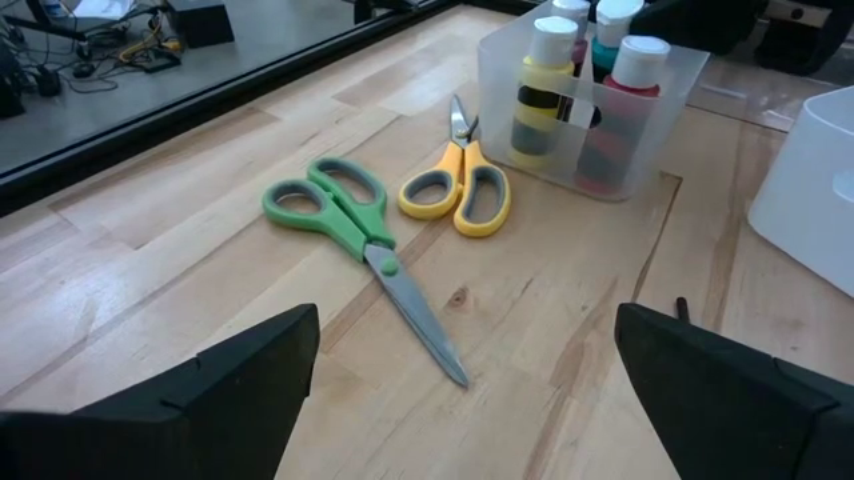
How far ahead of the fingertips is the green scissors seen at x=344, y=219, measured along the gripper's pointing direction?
Still 16.8 centimeters.
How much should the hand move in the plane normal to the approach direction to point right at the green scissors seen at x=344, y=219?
It's 6.6 centimeters to the left and 2.4 centimeters down.
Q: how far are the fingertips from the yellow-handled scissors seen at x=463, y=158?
That's about 24.1 centimeters.
